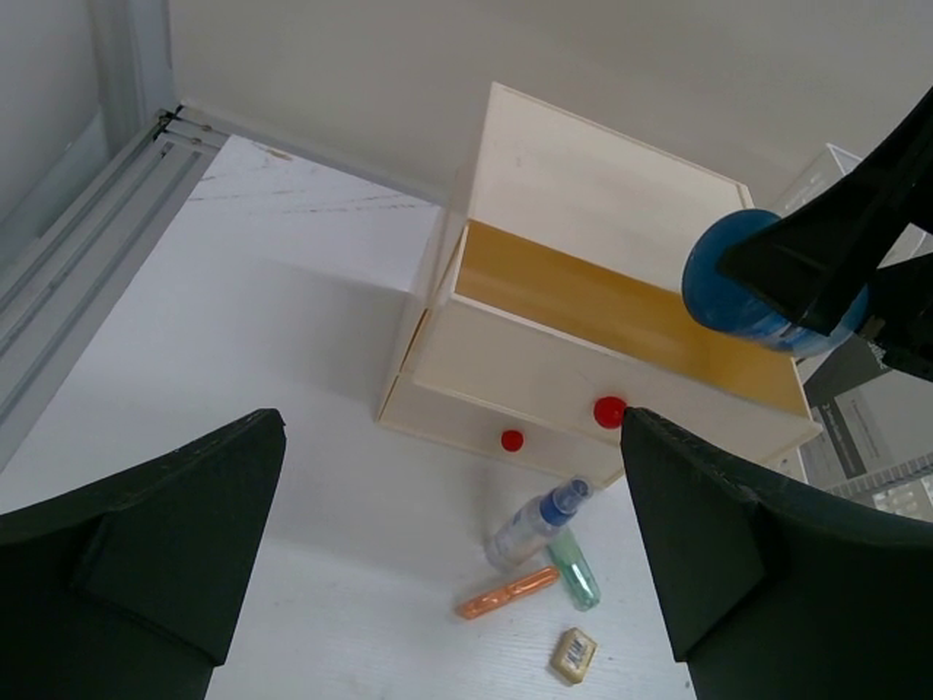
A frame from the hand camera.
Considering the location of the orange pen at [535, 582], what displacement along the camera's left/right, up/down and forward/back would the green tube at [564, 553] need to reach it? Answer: Left: 2.8 cm, then down: 1.0 cm, then back: 3.6 cm.
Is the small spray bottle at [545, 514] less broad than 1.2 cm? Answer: No.
